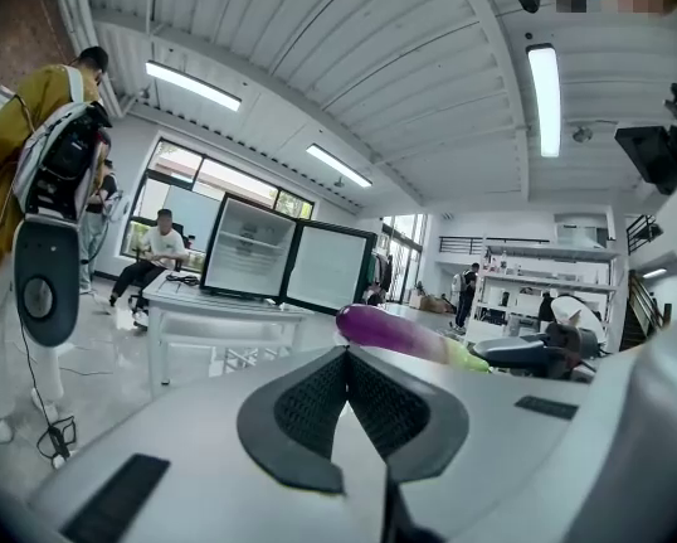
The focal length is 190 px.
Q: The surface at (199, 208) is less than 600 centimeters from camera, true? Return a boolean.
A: true
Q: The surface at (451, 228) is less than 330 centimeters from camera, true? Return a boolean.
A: false
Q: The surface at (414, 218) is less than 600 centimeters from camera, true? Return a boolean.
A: true
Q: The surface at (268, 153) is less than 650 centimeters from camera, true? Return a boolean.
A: true
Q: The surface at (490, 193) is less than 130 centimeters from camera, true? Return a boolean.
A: false
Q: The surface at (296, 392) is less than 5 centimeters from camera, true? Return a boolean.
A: false
